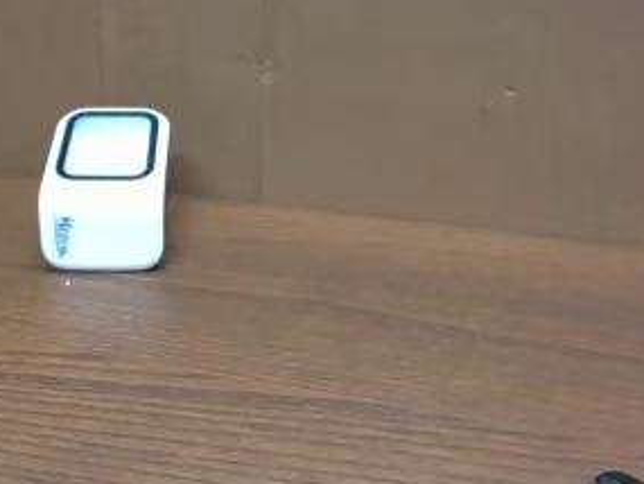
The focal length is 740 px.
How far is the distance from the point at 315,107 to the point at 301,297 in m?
0.183

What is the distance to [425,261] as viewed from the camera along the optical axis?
0.569 meters

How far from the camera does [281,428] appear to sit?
0.384 metres

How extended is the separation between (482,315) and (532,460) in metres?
0.139

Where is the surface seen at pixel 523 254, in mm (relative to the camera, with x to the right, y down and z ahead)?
(153, 10, 592)

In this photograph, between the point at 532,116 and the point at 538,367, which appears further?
the point at 532,116

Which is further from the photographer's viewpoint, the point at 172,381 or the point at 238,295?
the point at 238,295

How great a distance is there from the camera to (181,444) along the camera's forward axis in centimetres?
36.6

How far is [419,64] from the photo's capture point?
585 mm

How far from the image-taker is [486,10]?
0.561 metres

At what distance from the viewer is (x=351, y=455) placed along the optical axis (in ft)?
1.211

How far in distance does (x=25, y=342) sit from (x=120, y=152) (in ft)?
0.548

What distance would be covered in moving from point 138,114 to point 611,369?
37.8 centimetres

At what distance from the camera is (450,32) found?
22.49 inches

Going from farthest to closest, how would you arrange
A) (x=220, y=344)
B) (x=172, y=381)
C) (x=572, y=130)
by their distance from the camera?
(x=572, y=130) > (x=220, y=344) > (x=172, y=381)

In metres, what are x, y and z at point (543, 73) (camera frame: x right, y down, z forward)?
(0.164, -0.127, 0.573)

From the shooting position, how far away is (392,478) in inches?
14.06

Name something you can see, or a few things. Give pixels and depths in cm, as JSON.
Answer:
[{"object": "scanner", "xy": [107, 191], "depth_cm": 50.3}, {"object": "brown cardboard wall", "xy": [534, 37], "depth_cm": 56.3}]
